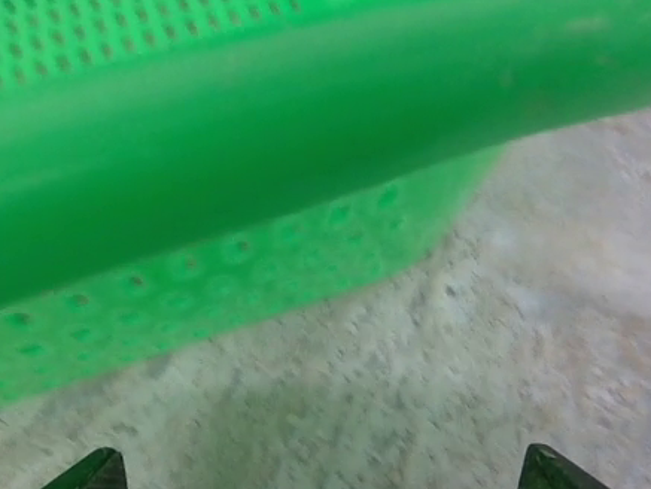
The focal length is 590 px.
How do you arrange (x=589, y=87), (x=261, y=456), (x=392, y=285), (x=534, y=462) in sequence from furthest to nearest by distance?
(x=392, y=285), (x=261, y=456), (x=534, y=462), (x=589, y=87)

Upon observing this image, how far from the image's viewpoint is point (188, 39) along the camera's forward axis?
0.177 metres

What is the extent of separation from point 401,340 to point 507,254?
35 millimetres

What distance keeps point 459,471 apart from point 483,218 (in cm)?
6.2

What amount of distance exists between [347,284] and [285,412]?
0.101 ft

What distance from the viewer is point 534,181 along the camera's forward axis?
0.501 feet

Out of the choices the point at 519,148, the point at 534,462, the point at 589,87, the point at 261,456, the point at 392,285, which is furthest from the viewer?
the point at 519,148

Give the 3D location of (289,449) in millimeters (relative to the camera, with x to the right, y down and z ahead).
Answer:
(-7, 42, 117)

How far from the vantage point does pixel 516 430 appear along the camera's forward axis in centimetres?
11.9

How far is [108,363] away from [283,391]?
0.037 meters

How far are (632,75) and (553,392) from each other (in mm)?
79

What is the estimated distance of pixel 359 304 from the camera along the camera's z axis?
0.135m

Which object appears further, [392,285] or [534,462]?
[392,285]

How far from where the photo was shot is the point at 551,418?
0.395ft

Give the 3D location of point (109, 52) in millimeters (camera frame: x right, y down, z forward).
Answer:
(-65, -57, 175)

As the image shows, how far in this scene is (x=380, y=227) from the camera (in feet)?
0.340

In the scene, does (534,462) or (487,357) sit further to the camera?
(487,357)

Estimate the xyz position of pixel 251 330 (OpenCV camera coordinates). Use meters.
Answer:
(-0.017, 0.020, 0.132)

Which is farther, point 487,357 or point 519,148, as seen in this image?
point 519,148

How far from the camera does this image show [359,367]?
0.127 metres

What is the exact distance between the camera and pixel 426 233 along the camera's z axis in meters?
0.119

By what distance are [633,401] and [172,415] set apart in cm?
9.7

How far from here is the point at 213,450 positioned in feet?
0.385
